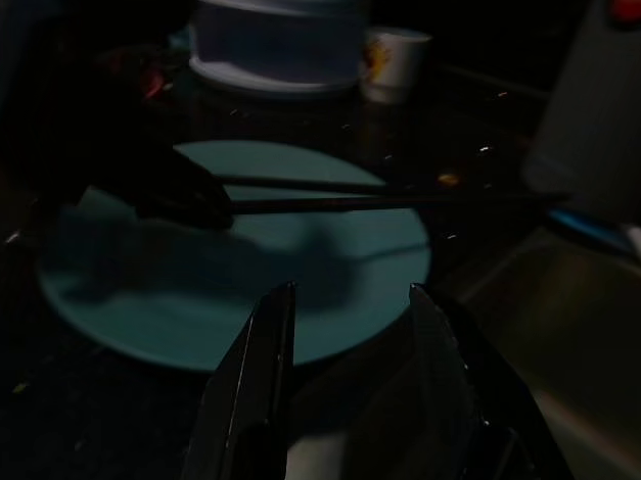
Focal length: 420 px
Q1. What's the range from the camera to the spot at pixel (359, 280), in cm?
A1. 22.9 centimeters

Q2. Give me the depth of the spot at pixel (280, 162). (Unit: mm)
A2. 319 millimeters

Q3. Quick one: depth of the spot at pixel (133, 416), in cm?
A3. 15.7 centimeters

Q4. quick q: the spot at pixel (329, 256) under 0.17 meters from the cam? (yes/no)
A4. no

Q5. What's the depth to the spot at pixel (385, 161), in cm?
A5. 38.3 centimeters

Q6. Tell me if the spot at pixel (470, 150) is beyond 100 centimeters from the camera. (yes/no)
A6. no

